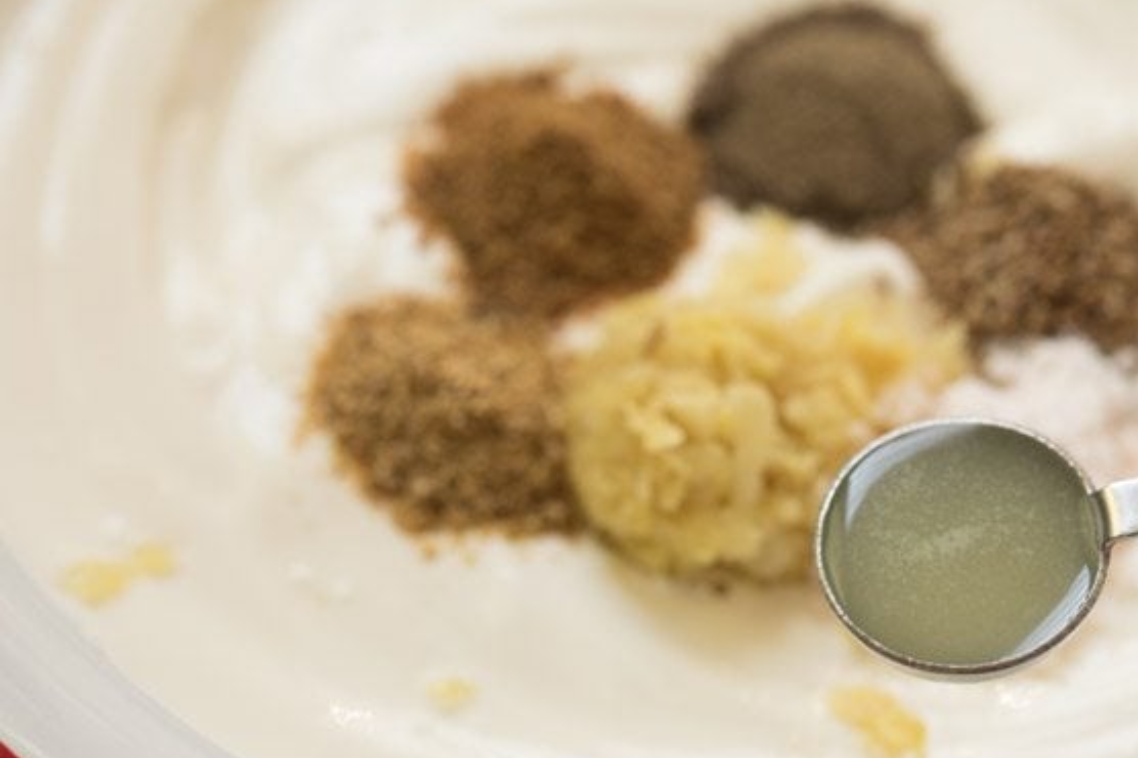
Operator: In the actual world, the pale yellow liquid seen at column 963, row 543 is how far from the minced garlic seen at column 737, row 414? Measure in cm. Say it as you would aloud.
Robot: three centimetres
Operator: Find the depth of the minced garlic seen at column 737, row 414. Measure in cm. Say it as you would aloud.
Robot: twenty-seven centimetres
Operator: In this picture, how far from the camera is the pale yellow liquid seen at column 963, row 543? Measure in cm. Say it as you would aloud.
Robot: twenty-six centimetres
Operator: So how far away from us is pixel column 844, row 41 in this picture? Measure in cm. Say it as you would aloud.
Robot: thirty-one centimetres
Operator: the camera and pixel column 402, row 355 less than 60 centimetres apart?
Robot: yep
